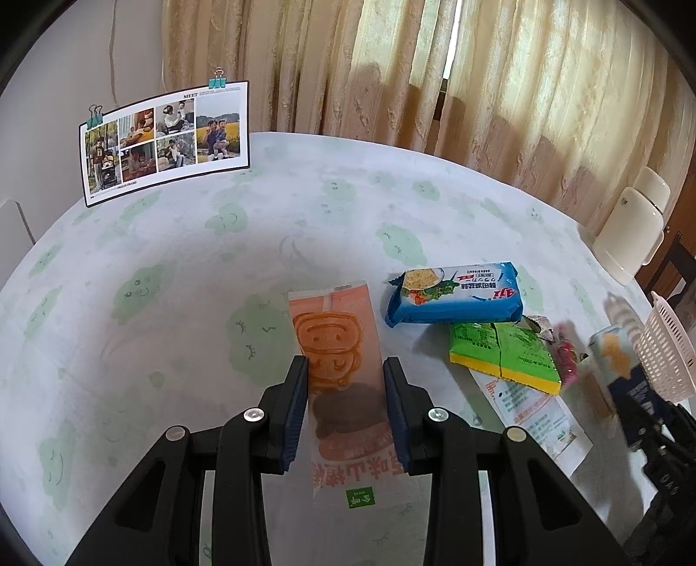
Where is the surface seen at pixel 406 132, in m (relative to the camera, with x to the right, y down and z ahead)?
(0.188, -0.520, 0.726)

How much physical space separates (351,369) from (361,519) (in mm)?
83

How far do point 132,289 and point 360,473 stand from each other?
0.222m

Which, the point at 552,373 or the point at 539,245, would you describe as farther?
the point at 539,245

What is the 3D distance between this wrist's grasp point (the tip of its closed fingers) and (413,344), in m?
0.070

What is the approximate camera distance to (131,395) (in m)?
0.120

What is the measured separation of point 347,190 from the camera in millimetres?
332

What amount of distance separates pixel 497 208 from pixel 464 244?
179 mm

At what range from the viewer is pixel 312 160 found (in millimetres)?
388

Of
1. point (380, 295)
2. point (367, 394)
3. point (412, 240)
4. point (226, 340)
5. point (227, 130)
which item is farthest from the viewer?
point (227, 130)

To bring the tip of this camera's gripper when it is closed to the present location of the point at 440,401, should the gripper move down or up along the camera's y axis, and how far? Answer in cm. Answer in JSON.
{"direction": "down", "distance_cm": 3.2}

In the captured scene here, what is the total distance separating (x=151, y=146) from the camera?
269mm

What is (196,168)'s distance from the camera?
1.051 feet

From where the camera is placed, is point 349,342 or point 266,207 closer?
point 349,342

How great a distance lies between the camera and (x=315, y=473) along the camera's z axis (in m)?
0.102

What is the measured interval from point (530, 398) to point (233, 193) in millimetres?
363

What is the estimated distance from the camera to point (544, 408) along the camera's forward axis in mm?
129

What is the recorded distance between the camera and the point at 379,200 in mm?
323

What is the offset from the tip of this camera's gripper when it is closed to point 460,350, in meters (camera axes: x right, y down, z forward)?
(0.069, -0.002, 0.018)

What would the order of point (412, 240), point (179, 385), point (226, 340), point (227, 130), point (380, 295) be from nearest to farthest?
1. point (179, 385)
2. point (226, 340)
3. point (380, 295)
4. point (412, 240)
5. point (227, 130)

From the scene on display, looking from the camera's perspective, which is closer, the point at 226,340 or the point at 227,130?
the point at 226,340

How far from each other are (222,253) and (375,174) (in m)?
0.267

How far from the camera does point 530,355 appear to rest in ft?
0.484

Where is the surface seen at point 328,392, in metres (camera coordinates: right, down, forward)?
(-0.008, 0.041, 0.111)

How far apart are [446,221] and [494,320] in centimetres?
19.5

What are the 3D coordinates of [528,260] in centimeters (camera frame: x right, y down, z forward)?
(23.6, -4.7, 28.9)

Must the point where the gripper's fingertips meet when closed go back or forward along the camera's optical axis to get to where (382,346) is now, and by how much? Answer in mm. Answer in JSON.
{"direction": "forward", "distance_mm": 47}
